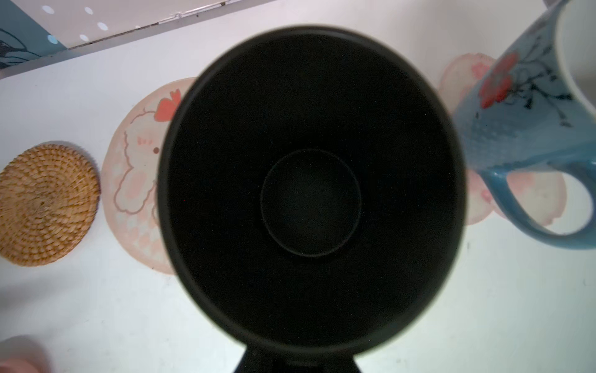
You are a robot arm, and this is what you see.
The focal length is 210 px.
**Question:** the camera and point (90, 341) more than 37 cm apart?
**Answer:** no

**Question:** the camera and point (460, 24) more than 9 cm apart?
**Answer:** yes

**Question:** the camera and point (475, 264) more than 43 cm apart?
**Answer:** no

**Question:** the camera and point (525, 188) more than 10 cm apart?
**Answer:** yes

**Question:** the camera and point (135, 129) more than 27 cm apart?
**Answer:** no

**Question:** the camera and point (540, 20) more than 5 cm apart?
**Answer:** yes

